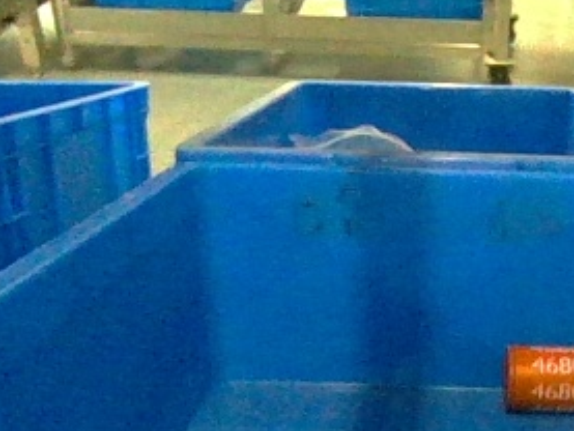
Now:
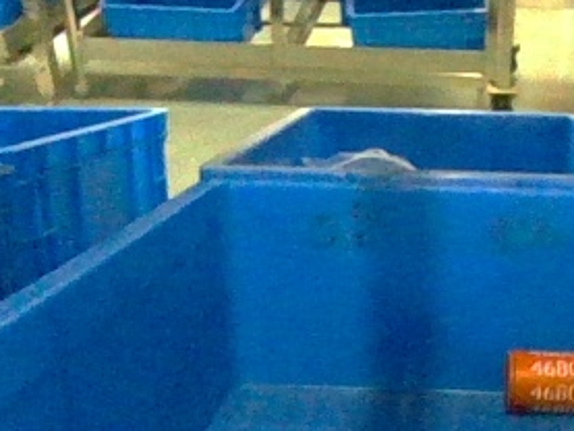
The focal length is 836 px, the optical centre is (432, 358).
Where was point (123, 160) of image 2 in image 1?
[100, 137]
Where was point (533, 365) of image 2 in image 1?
[535, 362]
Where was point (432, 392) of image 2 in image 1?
[425, 389]
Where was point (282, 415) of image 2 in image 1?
[266, 415]
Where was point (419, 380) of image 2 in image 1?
[412, 376]
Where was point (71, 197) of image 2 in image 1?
[43, 179]
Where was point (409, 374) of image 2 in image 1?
[401, 369]
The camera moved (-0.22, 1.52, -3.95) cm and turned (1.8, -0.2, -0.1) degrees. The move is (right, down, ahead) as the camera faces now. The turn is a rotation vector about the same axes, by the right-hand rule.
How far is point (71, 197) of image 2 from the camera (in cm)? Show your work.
Match in image 1: (43, 179)
Lens distortion: small
With the camera's turn undone = (43, 179) rotated by (-1.8, 0.2, 0.1) degrees = (49, 206)
Parallax in x = 49 - 71 = -22 px
Pixels from centre = 49 - 432 = -383 px
Depth = (focal length * move right - pixels from centre * move ahead) / parallax = (836 * (-0.22) - (-383) * (-3.95)) / (-22) = (-183.92 - 1512.85) / (-22) = -1696.77 / (-22) = 77.1 cm
